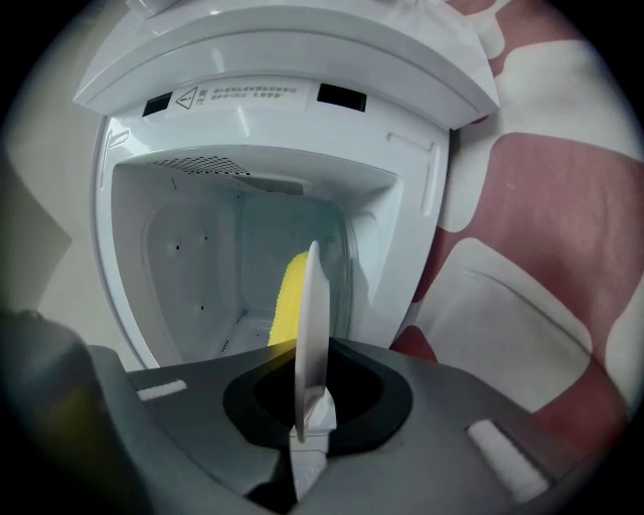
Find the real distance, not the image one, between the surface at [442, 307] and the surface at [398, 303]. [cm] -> Around 3.8 centimeters.
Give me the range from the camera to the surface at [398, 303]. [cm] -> Around 9.0 centimeters.
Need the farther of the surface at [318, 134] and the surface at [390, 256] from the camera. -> The surface at [390, 256].
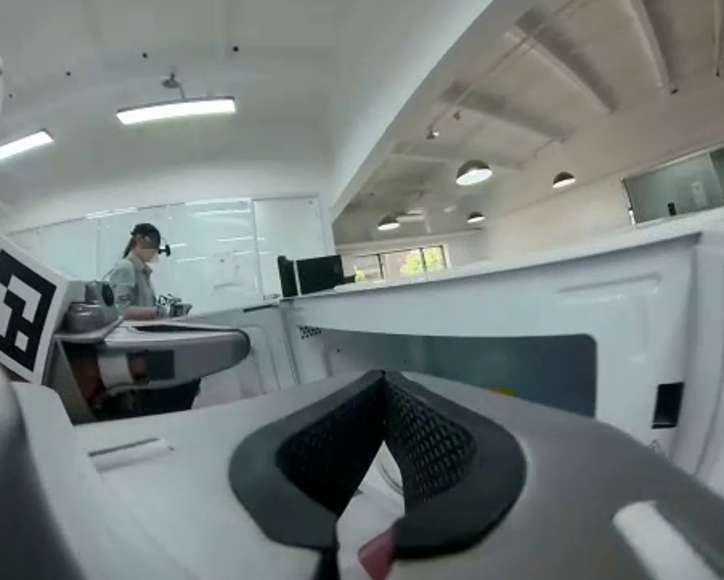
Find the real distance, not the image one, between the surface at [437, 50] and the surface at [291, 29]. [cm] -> Around 169.9 centimeters.
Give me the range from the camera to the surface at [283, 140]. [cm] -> Around 287.9 centimeters.
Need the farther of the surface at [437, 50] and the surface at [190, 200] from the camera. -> The surface at [190, 200].
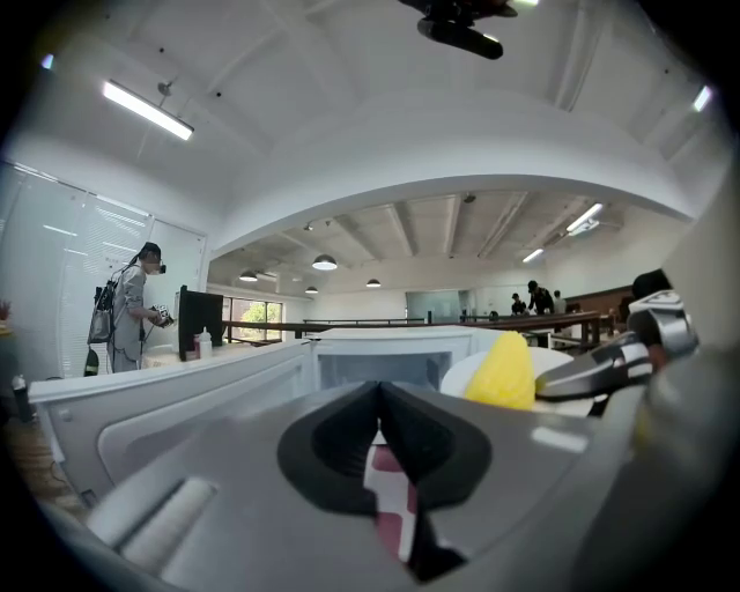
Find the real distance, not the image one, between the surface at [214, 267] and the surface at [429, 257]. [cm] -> Around 552.3 centimeters.
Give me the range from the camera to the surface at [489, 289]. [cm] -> Around 416.2 centimeters.
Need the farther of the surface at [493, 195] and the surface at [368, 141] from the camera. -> The surface at [493, 195].
